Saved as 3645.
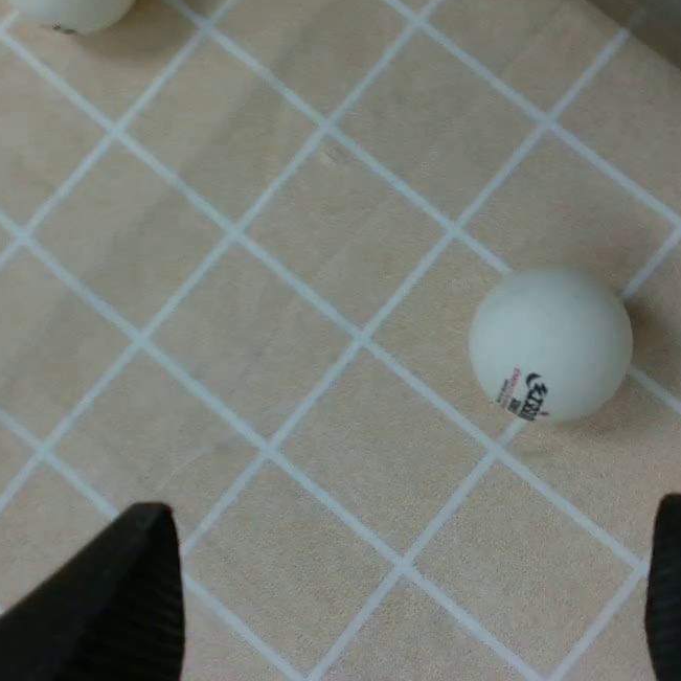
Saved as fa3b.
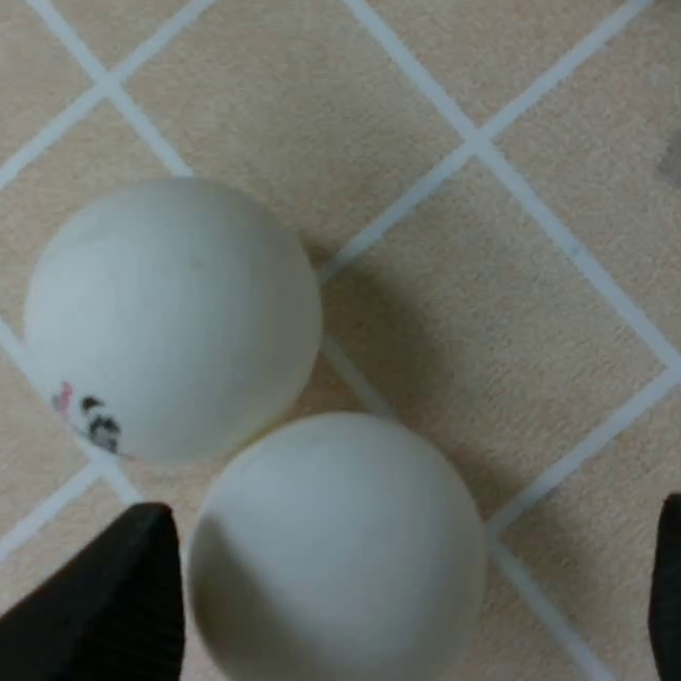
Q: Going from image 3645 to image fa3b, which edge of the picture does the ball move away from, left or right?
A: right
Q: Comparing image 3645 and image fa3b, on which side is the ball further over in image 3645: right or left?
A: right
